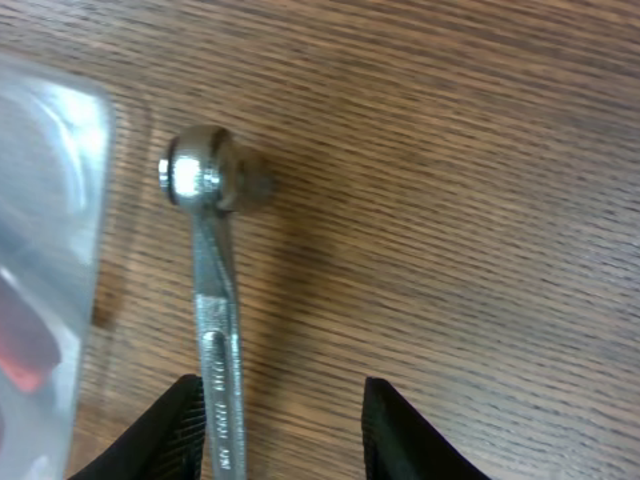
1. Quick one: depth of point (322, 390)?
12 cm.
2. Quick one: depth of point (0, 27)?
10 cm.
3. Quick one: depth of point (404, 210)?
11 cm.
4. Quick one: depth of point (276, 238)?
11 cm.
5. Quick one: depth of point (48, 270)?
12 cm.
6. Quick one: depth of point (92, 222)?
12 cm.
